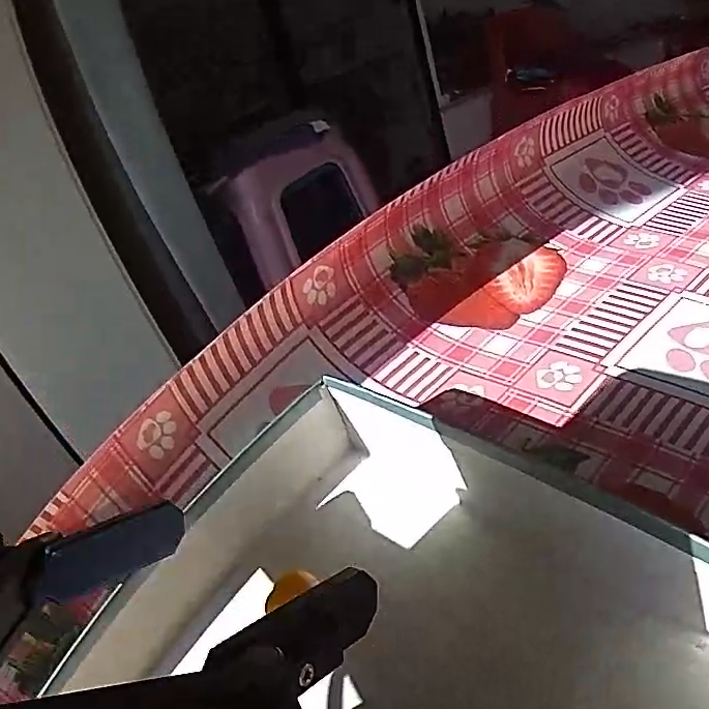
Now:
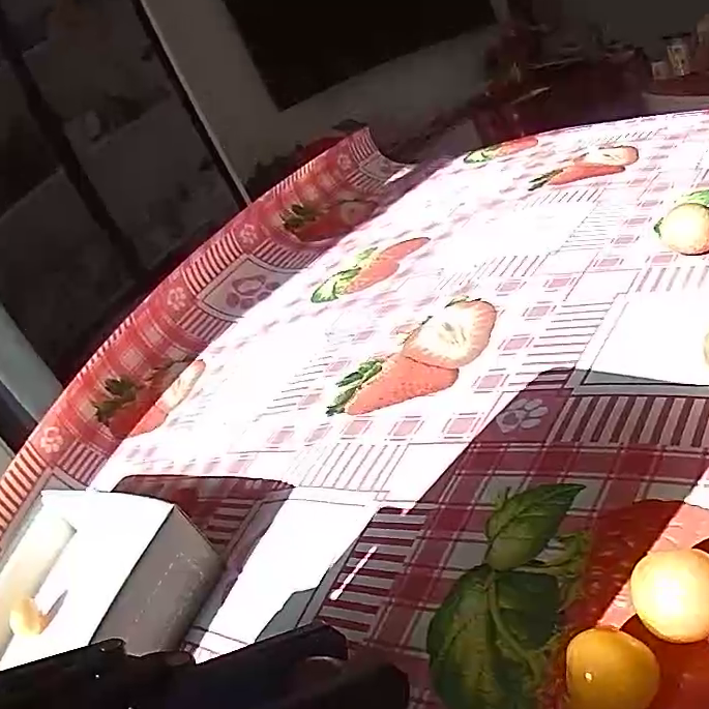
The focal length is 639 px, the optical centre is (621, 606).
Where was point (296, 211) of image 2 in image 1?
[658, 105]
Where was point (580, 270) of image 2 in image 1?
out of view
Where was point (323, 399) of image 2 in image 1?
out of view
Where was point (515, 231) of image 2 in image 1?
out of view
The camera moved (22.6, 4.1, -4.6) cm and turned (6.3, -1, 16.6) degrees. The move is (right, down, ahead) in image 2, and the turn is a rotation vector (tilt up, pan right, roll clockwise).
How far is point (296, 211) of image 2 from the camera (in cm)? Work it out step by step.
Match in image 1: (658, 105)
Lens distortion: too large to triangulate
Depth ≈ 43.9 cm
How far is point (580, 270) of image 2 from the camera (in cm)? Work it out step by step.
Match in image 1: out of view, so can't triangulate
Depth ≈ 27.3 cm
